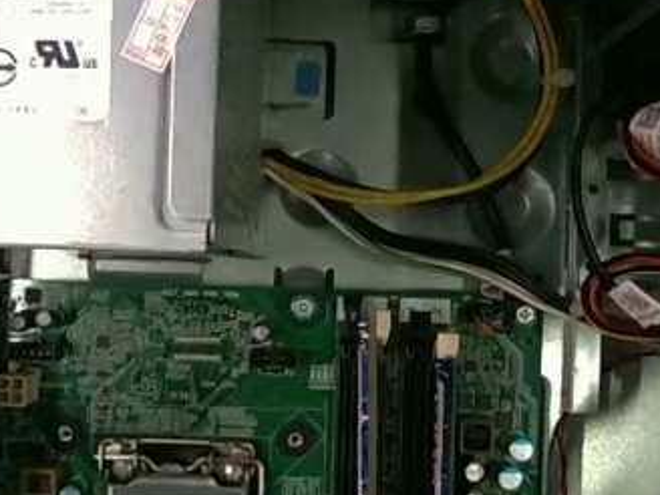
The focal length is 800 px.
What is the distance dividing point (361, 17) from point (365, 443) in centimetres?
14.3

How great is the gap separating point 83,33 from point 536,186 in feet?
0.617

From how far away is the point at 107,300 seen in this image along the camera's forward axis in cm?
26.0

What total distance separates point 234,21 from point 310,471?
0.163 metres

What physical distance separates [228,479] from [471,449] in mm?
79

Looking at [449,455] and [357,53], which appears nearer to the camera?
[449,455]

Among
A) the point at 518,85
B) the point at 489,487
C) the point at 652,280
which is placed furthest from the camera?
the point at 518,85

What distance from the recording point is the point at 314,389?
260mm

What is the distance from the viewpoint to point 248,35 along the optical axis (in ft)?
0.580

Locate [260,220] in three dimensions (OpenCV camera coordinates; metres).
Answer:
(-0.022, -0.008, 0.253)

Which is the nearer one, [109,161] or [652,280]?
[109,161]

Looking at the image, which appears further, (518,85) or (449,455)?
(518,85)

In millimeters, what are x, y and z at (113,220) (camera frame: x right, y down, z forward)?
(-32, -4, 119)

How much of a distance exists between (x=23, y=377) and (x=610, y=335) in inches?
7.27

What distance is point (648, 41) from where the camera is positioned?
0.233m

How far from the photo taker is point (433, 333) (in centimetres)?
25.0

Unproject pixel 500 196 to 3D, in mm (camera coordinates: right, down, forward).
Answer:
(58, -17, 274)

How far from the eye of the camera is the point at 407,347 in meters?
0.253

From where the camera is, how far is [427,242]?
263 millimetres

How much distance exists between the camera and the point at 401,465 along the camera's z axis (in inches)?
10.01

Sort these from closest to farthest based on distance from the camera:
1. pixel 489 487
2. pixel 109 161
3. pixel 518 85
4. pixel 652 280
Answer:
pixel 109 161, pixel 652 280, pixel 489 487, pixel 518 85

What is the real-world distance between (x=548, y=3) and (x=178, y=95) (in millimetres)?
189

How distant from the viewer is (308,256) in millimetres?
270
